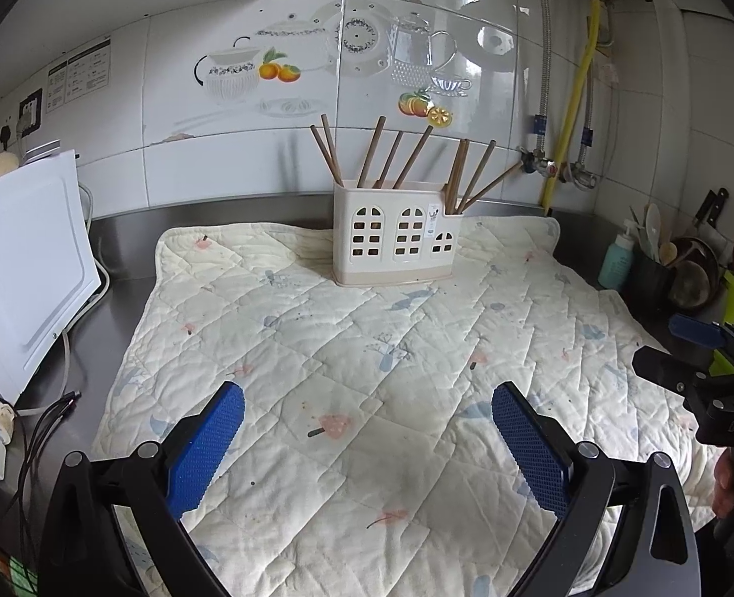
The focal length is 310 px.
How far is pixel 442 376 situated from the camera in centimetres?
29.8

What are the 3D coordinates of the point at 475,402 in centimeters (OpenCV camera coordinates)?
(10.3, 9.9, 26.9)

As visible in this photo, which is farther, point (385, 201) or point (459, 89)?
point (459, 89)

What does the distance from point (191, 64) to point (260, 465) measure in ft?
1.774

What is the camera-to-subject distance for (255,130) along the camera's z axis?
1.336ft

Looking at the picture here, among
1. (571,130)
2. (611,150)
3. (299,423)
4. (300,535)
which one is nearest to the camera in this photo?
(300,535)

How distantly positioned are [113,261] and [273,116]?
39.5 centimetres

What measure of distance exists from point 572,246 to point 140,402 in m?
0.862

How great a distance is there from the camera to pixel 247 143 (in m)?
0.414

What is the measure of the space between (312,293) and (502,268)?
13.89 inches

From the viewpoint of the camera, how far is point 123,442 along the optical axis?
184 millimetres

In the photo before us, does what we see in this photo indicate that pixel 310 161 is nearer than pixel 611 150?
Yes

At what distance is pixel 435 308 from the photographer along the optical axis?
407 mm

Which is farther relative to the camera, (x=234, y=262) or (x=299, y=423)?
(x=234, y=262)

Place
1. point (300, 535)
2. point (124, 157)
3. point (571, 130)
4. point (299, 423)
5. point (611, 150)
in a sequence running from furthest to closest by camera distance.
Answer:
point (611, 150) > point (571, 130) > point (124, 157) > point (299, 423) > point (300, 535)

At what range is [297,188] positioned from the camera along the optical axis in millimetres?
474

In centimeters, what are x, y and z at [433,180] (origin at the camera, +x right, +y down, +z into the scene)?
(11.9, -21.1, 51.5)

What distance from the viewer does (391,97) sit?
16.65 inches

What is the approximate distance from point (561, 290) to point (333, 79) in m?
0.525

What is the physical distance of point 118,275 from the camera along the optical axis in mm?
443

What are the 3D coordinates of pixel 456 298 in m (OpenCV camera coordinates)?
(0.130, 0.000, 0.435)

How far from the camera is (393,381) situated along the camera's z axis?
0.290m

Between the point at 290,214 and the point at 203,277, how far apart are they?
17.2 centimetres
